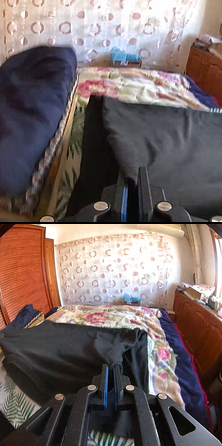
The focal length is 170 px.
From where the picture was taken, the surface at (136, 88) is about 1.13 metres away.
Along the camera's viewing axis, the surface at (98, 55) is 2.00 metres out.
Seen from the camera, the surface at (174, 63) lies at a depth of 2.14 metres.
Between the surface at (98, 55) and the surface at (180, 56), the distance is 1.06 metres.
The distance of the surface at (171, 50) from the surface at (33, 131) is about 2.19 metres.
Along the camera's viewing axis, the surface at (33, 131) is 0.19 metres out.
